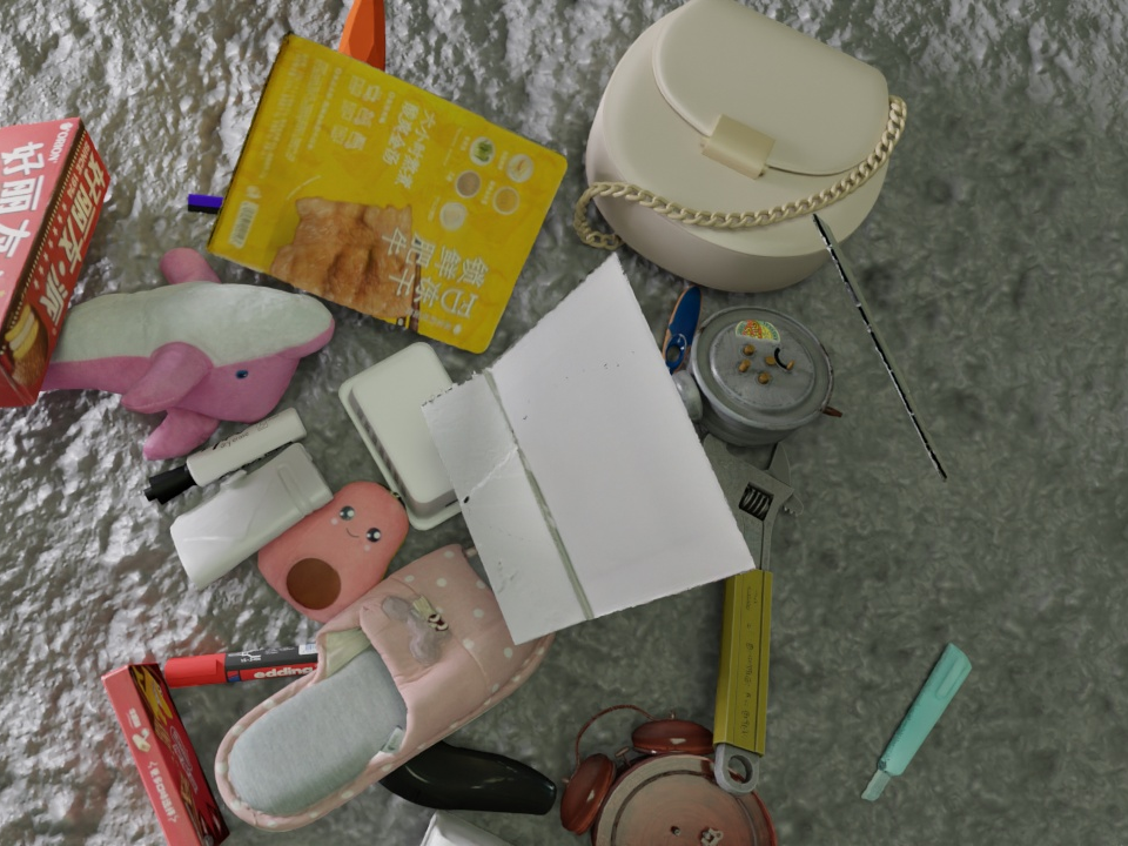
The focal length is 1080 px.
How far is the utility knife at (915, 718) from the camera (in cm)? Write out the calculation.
Edges: (962, 652), (871, 801)
Actual size parallel to the image plane ≈ 12.5 cm
Apparent size = √((962 - 871)² + (801 - 652)²) = 175 px
Depth = focal length · actual size / apparent size = 1080 · 12.5 / 175 = 77.1 cm
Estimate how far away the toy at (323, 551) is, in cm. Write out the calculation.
Edges: (279, 594), (401, 503)
Actual size parallel to the image plane ≈ 11.0 cm
Apparent size = √((401 - 279)² + (594 - 503)²) = 152 px
Depth = focal length · actual size / apparent size = 1080 · 11.0 / 152 = 78.2 cm
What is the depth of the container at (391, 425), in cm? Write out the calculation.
Edges: (374, 364), (458, 513)
Actual size parallel to the image plane ≈ 12.5 cm
Apparent size = √((458 - 374)² + (513 - 364)²) = 171 px
Depth = focal length · actual size / apparent size = 1080 · 12.5 / 171 = 78.9 cm
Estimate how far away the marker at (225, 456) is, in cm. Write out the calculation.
Edges: (145, 496), (301, 419)
Actual size parallel to the image plane ≈ 12.9 cm
Apparent size = √((301 - 145)² + (496 - 419)²) = 174 px
Depth = focal length · actual size / apparent size = 1080 · 12.9 / 174 = 80.1 cm
